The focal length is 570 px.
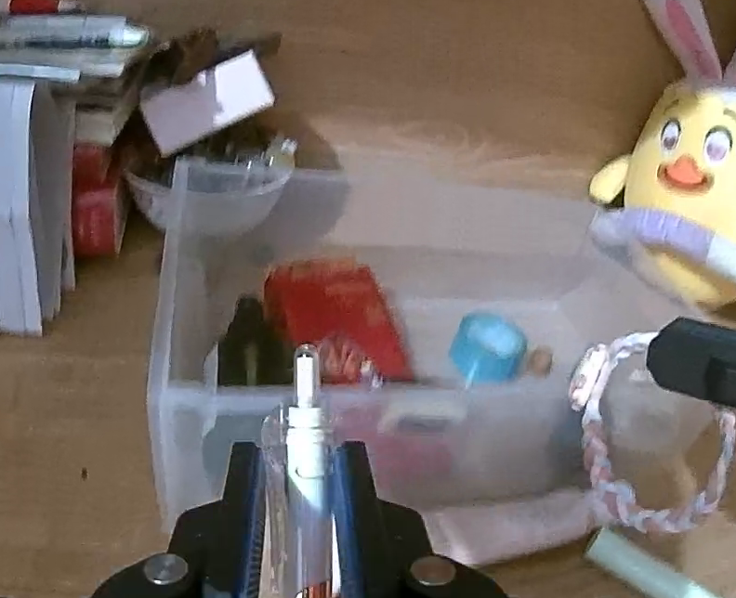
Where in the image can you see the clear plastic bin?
(182, 442)

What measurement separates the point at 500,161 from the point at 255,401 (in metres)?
0.360

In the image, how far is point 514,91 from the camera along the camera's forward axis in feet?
1.383

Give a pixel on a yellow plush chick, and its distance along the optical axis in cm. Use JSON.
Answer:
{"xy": [712, 201], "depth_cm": 35.6}

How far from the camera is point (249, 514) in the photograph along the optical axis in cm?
9.2

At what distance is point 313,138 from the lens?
1.333 feet

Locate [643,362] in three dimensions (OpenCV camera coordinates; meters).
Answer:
(0.090, 0.020, 0.170)

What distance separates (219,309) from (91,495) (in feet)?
0.429

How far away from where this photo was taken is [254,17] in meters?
0.344

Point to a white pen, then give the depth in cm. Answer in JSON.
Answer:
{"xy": [308, 553], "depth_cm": 10.8}

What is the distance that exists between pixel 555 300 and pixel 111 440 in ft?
0.958

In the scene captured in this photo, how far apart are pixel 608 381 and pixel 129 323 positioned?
0.231 metres

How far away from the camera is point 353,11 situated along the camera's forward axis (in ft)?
1.176

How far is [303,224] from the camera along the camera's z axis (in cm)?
30.6

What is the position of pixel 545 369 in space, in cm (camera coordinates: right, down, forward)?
(9.9, 3.8, 30.5)

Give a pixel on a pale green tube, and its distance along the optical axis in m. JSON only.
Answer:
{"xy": [679, 595], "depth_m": 0.193}

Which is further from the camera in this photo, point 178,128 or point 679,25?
point 679,25

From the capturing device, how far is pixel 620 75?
43.0 centimetres

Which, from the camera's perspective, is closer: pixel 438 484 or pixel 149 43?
pixel 438 484

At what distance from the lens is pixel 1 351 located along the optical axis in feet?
0.796
